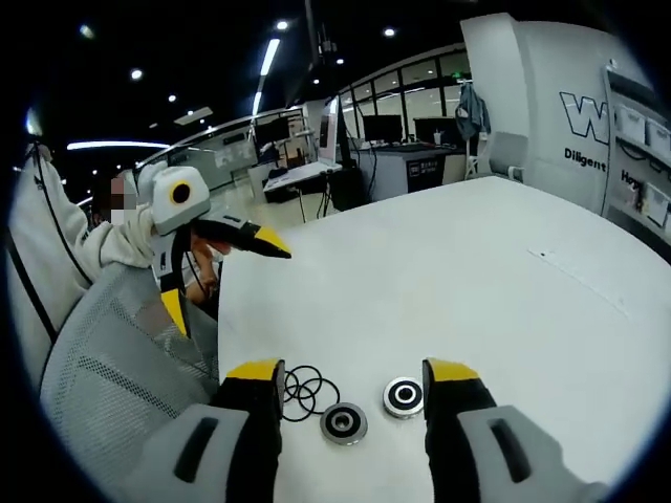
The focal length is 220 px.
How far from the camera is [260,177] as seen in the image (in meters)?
3.595

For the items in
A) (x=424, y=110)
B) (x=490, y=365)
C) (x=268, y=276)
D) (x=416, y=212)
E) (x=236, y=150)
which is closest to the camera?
(x=490, y=365)

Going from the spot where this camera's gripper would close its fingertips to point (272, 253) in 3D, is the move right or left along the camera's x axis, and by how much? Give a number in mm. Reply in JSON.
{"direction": "left", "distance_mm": 91}

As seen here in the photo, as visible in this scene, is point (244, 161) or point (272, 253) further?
point (244, 161)

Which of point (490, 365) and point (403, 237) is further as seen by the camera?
point (403, 237)

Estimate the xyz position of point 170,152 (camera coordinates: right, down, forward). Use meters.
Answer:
(-4.445, -2.636, 3.761)

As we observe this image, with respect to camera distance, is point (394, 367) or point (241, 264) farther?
point (241, 264)

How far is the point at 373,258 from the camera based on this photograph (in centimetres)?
40.3

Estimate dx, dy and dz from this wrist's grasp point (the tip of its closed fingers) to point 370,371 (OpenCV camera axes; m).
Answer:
(0.021, 0.061, 0.089)

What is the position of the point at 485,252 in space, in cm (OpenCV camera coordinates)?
(26.5, -1.0, 36.4)

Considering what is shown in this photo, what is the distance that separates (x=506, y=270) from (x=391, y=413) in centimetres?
30.0

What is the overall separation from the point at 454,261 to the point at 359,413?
0.296 m

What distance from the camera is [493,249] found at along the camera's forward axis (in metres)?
0.366

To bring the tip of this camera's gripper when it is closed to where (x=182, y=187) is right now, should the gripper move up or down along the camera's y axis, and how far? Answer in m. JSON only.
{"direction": "up", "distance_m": 0.142}

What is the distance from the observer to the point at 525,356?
0.175 metres

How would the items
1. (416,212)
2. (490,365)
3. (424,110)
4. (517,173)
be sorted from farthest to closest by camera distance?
1. (424,110)
2. (517,173)
3. (416,212)
4. (490,365)

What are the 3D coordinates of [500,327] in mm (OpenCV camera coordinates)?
(195, 89, 222)

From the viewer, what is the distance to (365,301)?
312 mm

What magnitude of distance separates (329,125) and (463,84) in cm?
212.3

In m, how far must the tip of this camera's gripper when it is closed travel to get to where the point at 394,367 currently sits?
0.115

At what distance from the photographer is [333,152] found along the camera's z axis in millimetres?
672

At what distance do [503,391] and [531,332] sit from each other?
0.097m

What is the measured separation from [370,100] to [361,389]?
531.9 cm

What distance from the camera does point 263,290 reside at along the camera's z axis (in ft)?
1.204

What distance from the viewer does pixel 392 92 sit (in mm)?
3478

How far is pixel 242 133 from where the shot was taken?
4353mm

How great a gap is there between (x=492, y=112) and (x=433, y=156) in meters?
0.892
